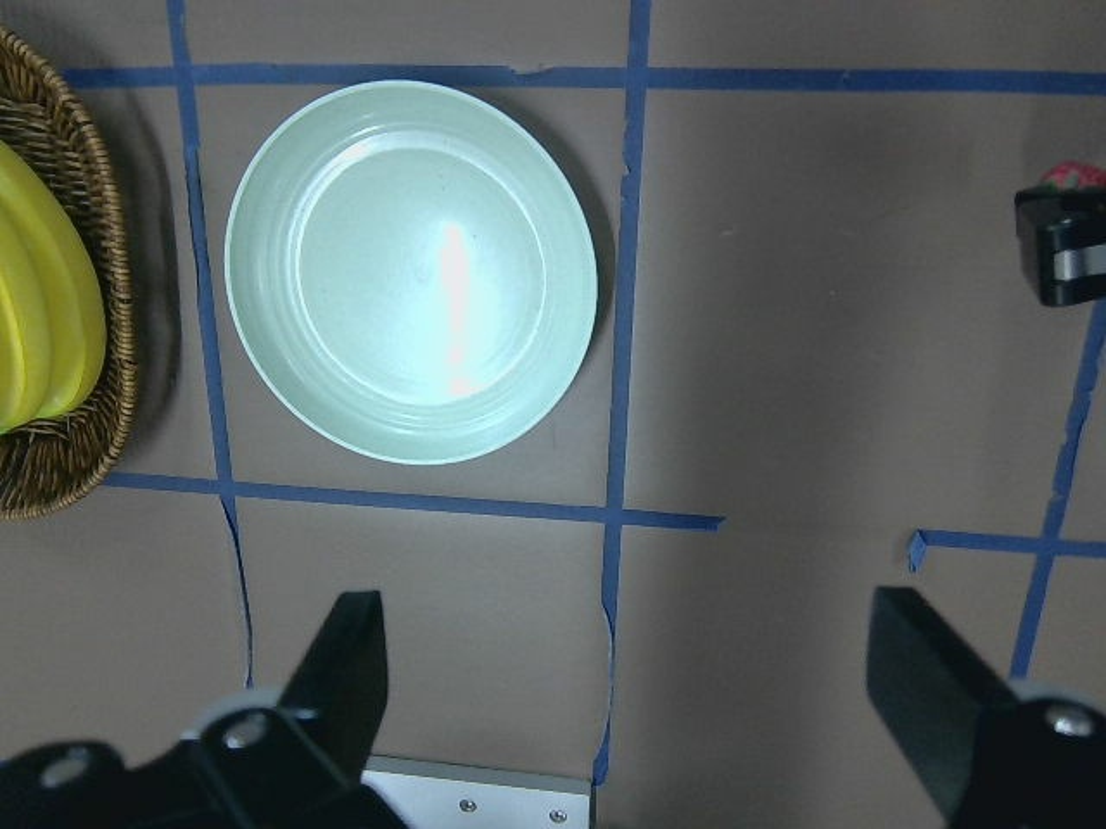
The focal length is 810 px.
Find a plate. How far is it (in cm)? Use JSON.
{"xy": [412, 258], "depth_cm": 42.8}
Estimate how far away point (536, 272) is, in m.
0.421
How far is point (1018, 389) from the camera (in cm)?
41.7
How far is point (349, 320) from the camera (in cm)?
44.2
